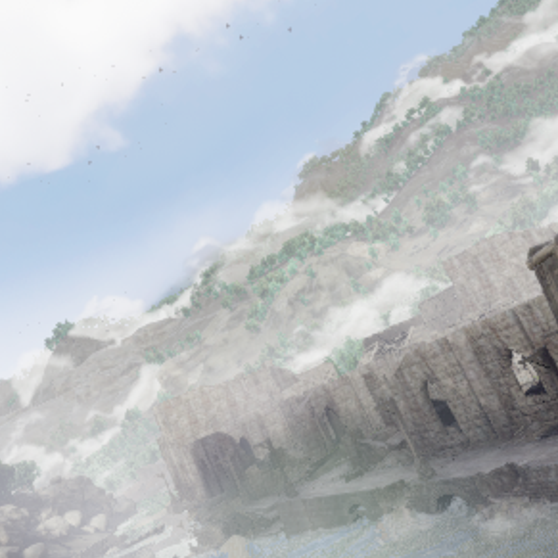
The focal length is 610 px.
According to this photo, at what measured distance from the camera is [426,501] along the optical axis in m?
34.0

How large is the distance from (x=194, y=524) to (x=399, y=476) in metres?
29.5

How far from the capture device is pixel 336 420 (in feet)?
205

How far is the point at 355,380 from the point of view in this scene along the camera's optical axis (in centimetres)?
6380

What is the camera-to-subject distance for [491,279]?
2289 inches

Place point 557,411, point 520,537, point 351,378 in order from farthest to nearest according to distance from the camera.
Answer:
point 351,378
point 557,411
point 520,537

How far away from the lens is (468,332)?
36516 mm

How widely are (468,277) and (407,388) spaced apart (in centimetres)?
2205

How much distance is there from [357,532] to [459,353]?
481 inches

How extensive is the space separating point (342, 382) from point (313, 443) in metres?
7.19

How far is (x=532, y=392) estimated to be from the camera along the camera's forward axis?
3998 cm

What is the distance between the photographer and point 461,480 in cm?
3167

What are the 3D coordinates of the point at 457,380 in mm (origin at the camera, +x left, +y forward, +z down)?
(-10555, 38050, 6319)

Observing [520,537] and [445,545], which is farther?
[445,545]

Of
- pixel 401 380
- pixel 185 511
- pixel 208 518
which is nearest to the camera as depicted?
pixel 401 380

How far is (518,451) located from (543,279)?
1325 centimetres

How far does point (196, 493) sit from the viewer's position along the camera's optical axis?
73.7 m

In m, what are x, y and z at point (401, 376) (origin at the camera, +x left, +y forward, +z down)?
(-7.93, 41.52, 6.69)

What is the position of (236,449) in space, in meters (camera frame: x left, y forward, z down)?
(4.94, 67.11, 19.18)

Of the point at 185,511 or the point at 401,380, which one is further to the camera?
the point at 185,511

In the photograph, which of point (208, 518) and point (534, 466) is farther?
point (208, 518)

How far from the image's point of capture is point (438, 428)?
132 ft

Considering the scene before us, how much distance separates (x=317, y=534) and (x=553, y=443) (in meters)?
16.8
